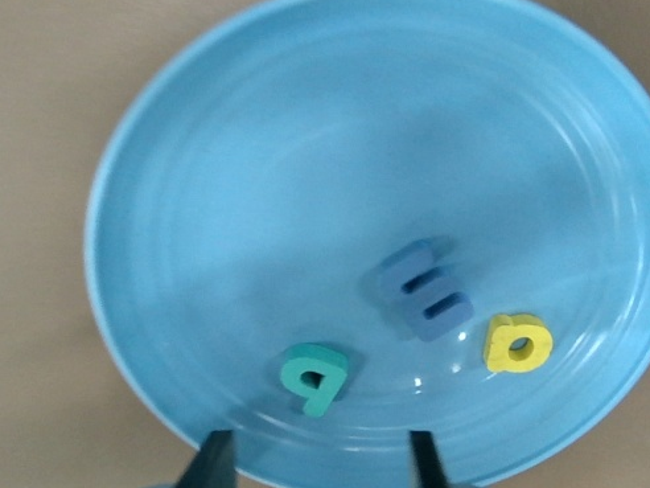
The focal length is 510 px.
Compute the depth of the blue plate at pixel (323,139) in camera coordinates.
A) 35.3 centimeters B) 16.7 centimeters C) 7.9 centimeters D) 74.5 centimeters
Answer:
B)
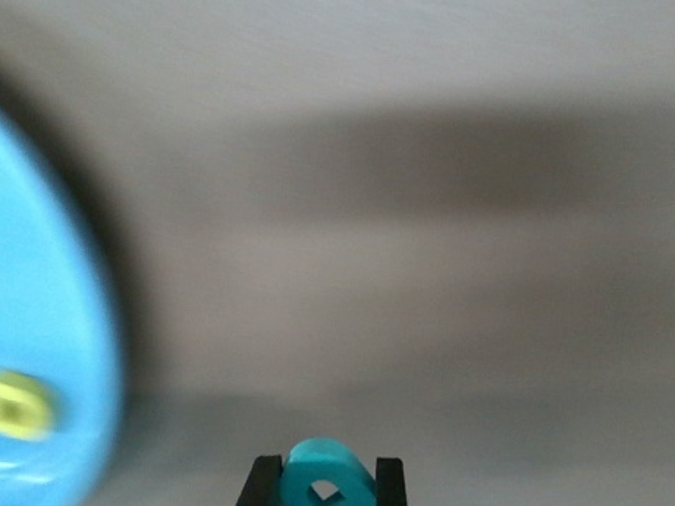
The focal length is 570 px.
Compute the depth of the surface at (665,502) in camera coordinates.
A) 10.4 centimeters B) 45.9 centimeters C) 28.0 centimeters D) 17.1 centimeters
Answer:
D)
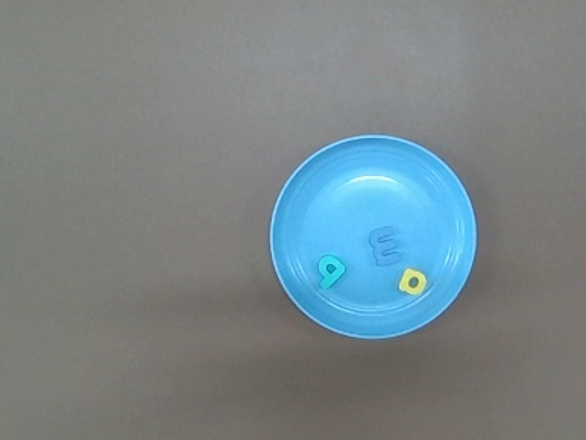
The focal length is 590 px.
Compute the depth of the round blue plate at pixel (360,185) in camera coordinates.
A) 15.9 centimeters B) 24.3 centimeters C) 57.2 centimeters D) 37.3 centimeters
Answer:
C)
